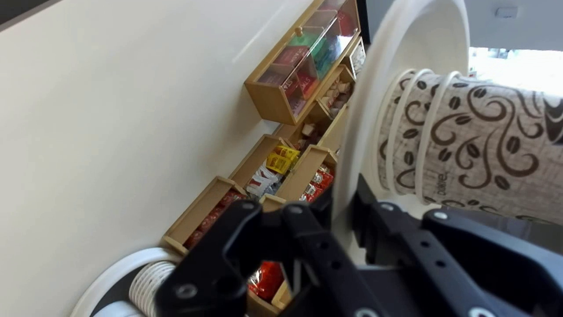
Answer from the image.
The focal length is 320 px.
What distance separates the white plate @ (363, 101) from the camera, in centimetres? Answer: 12.8
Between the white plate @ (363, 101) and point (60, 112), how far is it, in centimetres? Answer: 43.5
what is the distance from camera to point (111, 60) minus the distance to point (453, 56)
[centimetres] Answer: 24.9
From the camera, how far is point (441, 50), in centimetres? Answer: 20.0
